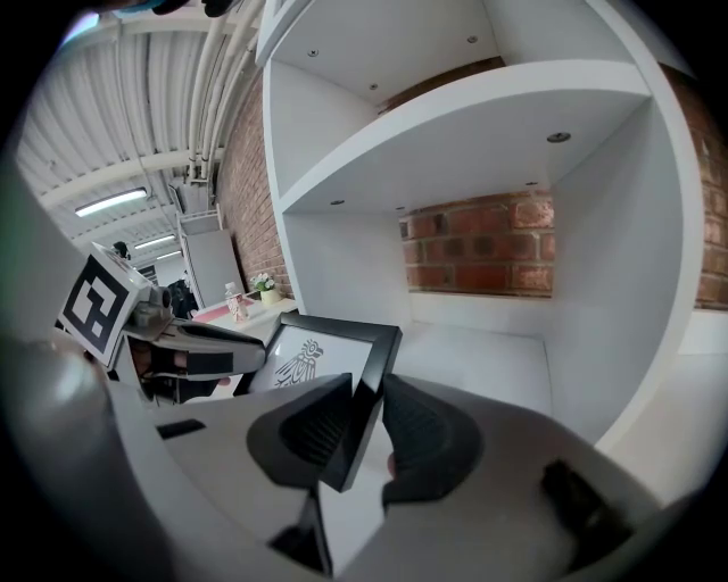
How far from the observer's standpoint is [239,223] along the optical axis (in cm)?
142.8

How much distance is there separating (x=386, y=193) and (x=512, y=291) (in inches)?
12.64

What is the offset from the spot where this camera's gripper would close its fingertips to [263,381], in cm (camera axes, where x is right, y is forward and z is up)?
(-9.3, 3.4, -3.6)

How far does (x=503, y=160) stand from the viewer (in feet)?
0.293

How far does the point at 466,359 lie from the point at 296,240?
0.277m

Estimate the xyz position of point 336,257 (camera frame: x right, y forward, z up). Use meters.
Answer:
(-0.039, 0.215, 0.041)

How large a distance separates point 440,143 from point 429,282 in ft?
1.186

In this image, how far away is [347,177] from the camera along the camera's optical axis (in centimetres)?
11.1

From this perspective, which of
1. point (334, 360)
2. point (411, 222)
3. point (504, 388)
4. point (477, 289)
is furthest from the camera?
point (411, 222)

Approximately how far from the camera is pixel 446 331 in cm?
30.3

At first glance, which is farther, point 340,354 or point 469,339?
point 469,339

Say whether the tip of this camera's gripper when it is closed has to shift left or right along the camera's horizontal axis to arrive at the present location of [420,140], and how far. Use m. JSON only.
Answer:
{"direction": "right", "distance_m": 0.035}

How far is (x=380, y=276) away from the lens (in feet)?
0.929

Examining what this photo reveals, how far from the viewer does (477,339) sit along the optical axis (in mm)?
258

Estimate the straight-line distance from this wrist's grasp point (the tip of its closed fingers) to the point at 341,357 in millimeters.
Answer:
24

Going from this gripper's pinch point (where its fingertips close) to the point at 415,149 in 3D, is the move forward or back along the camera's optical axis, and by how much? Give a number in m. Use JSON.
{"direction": "back", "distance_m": 0.026}

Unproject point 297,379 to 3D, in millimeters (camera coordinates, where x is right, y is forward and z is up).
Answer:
(-60, 133, -77)

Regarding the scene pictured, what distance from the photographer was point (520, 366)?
17.6 centimetres

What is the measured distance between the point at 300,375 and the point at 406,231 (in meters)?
0.386

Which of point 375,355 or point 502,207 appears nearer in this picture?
point 375,355

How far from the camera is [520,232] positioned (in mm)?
252

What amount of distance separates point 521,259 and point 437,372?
270 mm

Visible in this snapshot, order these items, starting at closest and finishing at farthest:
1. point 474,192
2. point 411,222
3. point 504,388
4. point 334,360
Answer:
point 334,360, point 504,388, point 474,192, point 411,222

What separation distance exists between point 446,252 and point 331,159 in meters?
0.335

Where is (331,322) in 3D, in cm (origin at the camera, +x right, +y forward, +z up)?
(-3.1, 14.5, -2.8)

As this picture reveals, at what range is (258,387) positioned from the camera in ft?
0.453

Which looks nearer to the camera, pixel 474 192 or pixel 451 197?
pixel 474 192
